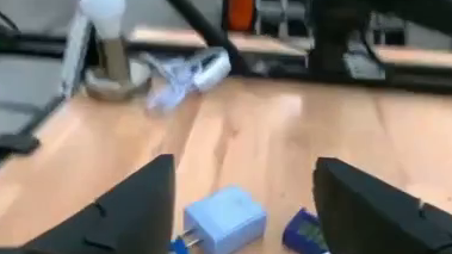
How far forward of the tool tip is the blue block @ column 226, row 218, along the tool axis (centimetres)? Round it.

16cm.

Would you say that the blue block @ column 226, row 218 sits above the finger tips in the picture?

No.

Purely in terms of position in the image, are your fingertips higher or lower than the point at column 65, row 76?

Lower.

